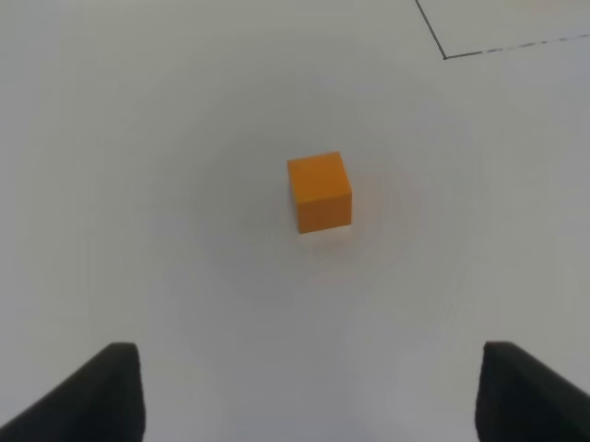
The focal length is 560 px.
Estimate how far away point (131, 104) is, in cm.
36.7
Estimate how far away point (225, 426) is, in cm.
24.5
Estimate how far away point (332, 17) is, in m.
0.406
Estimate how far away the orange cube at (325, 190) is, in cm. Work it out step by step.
Real size ≈ 2.9 cm
Edges: (293, 197), (350, 186)
Apparent size = √((350 - 293)² + (197 - 186)²) = 58 px
Distance = focal length · real size / apparent size = 560 · 2.9 / 58 = 28.0 cm
